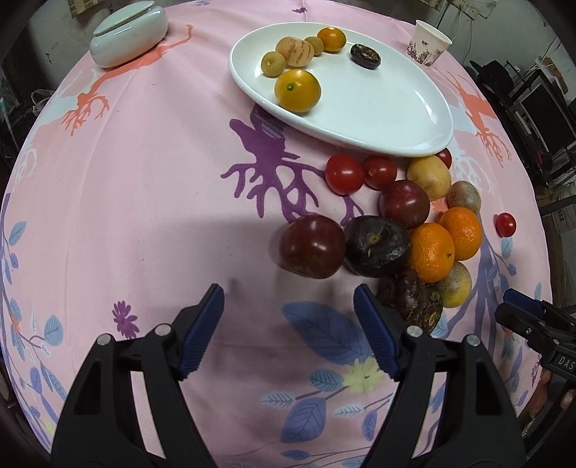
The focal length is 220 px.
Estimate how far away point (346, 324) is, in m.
0.141
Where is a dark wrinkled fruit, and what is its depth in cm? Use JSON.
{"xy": [377, 241], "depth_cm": 13.3}
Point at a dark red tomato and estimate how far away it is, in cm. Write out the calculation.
Location: (345, 174)
Endpoints: (328, 159), (358, 189)
Apparent span = sqrt((358 - 328)^2 + (189 - 159)^2) = 42 px
Actual span ≈ 3.1 cm
Distance = focal length * actual span / apparent span = 220 * 3.1 / 42 = 16.2 cm
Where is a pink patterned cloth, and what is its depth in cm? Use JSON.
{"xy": [153, 185], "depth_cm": 15.0}
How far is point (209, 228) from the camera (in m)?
0.148
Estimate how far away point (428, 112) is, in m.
0.204
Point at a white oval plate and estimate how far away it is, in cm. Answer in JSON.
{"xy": [391, 109], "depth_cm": 20.2}
